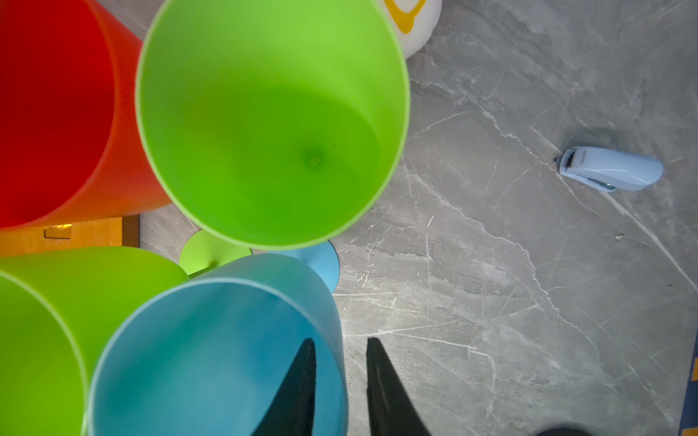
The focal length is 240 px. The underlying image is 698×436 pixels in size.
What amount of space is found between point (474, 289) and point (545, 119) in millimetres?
169

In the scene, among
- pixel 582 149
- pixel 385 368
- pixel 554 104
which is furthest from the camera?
pixel 554 104

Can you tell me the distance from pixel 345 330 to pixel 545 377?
0.678ft

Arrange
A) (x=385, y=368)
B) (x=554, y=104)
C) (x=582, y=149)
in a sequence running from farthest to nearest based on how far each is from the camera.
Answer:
(x=554, y=104) → (x=582, y=149) → (x=385, y=368)

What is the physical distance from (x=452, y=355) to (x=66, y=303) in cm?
28.3

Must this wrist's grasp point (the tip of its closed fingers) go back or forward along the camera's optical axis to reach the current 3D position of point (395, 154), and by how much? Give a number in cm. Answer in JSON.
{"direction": "back", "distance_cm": 2.0}

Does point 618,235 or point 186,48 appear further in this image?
point 618,235

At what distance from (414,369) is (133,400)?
233mm

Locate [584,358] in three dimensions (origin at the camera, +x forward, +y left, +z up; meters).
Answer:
(0.245, -0.244, -0.138)

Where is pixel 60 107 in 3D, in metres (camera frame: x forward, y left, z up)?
(0.118, 0.136, 0.047)

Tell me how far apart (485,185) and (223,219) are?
0.789ft

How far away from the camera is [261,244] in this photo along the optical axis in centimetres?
7.6

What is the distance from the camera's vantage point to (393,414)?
0.060 m

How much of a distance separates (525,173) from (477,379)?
7.78 inches

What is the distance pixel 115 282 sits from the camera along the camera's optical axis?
102mm

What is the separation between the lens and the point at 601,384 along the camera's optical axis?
0.245 meters

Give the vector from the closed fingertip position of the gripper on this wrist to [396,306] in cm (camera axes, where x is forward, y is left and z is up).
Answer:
(15.0, -5.7, -3.8)

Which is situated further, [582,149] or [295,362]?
[582,149]

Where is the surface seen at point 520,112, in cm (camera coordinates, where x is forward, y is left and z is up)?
(23.6, -17.4, 8.9)

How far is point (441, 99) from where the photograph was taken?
0.236 meters

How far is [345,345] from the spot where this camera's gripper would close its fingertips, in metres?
0.170

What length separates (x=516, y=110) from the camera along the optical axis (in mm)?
236

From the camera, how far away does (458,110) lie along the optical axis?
0.236 m

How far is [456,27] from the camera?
0.233 meters

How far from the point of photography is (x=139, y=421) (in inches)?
3.53

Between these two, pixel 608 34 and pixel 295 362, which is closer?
pixel 295 362

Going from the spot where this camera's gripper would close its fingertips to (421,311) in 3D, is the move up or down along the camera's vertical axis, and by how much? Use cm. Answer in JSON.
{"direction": "down", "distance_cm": 4.4}
